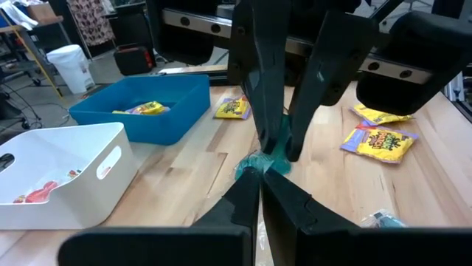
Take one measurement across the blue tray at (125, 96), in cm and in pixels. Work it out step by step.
True size ≈ 27.5 cm
Opposite edges: (70, 113), (206, 108)
Size in the image = √((206 − 70)² + (113 − 108)²) = 136 px
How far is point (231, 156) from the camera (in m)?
0.386
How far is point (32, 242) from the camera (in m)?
0.301
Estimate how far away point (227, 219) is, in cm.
6.1
